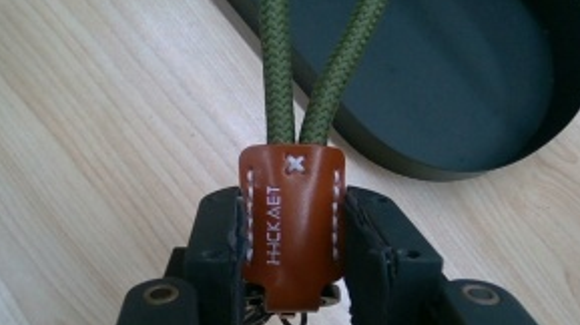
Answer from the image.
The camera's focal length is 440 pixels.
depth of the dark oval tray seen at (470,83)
About 25.7 centimeters.
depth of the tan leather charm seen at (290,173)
About 8.4 centimeters.
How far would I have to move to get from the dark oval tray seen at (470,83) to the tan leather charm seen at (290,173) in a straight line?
About 22.1 centimeters.
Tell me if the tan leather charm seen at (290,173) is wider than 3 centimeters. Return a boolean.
False
